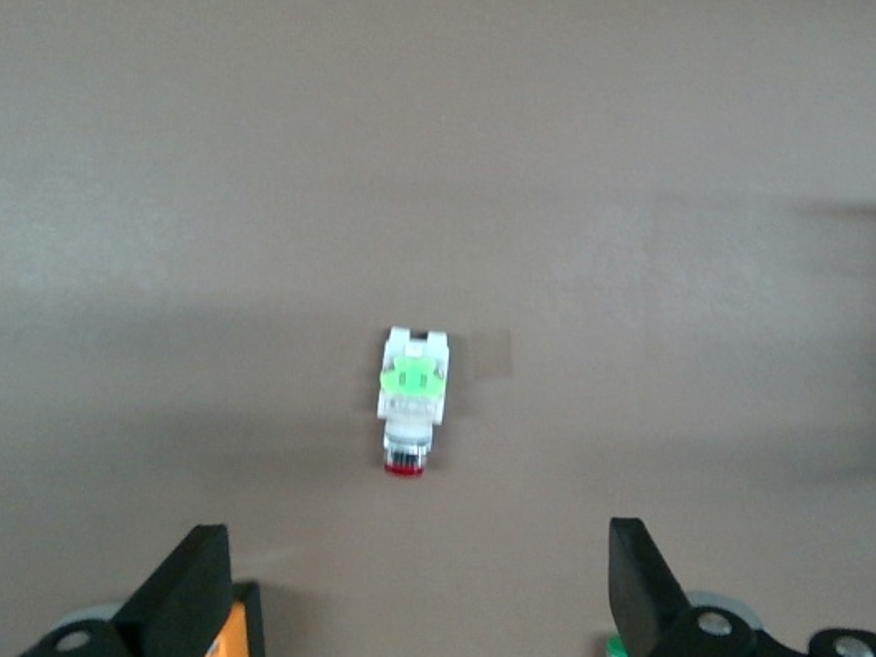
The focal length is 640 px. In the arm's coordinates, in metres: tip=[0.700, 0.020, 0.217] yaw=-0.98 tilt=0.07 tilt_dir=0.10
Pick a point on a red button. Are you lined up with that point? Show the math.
Red button: at (411, 399)
Going straight down, the gripper lands at: (434, 396)
Offset right in the image ≈ -0.013 m
Offset up in the image ≈ -0.002 m
Image right, in the arm's axes = (cos(yaw), sin(yaw)) = (cos(-0.98), sin(-0.98)) = (0.557, -0.830)
Image up, in the arm's axes = (-sin(yaw), cos(yaw)) = (0.830, 0.557)
Move = offset right × image right + offset up × image up = -0.013 × (0.557, -0.830) + (-0.002) × (0.830, 0.557) = (-0.009, 0.010) m
Goal = tip + move = (0.700, 0.020) + (-0.009, 0.010) = (0.691, 0.030) m
Distance to move = √((-0.009)² + 0.010²) = 0.013 m
Lined up (within 0.02 m)? 0.013 < 0.02, so yes
